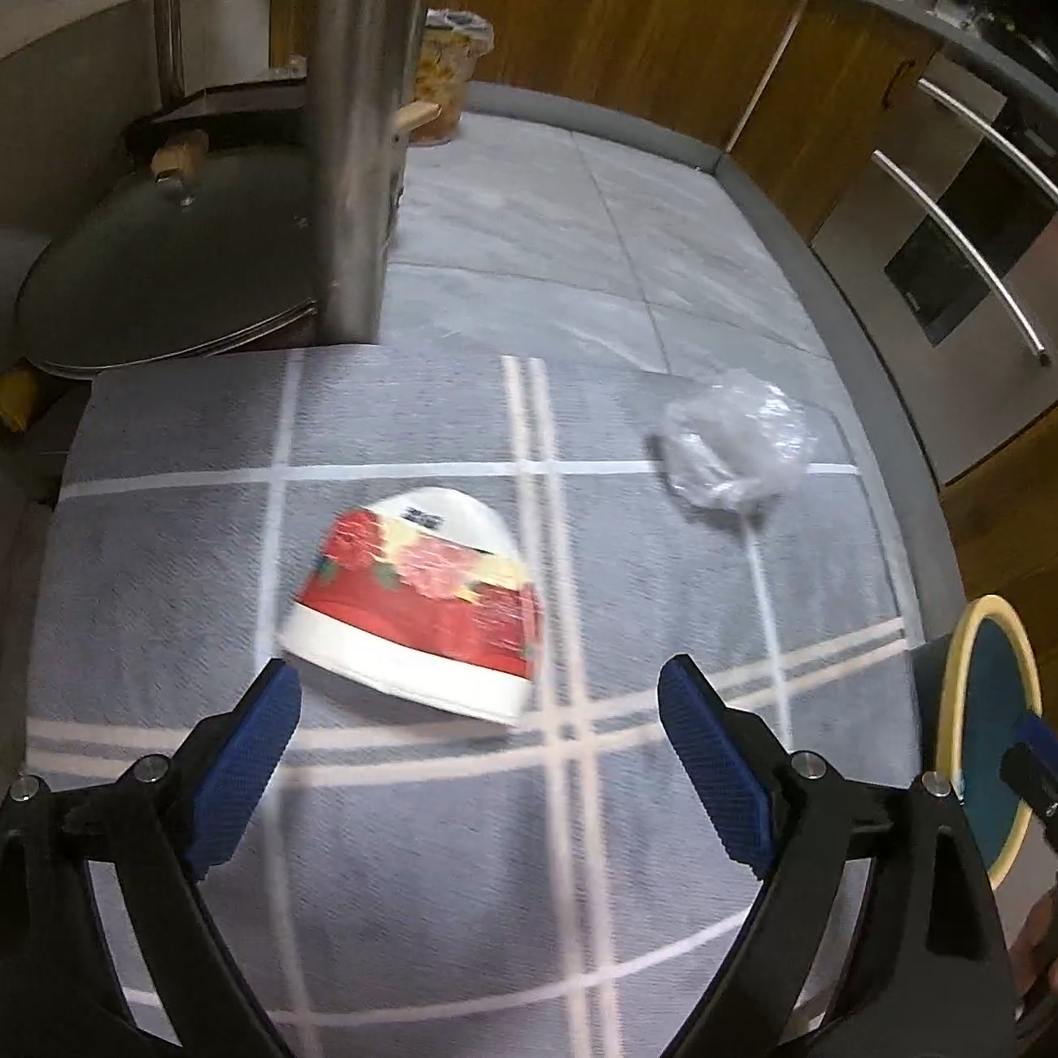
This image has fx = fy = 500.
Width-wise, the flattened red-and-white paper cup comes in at nine centimetres.
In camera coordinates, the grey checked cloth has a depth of sixteen centimetres.
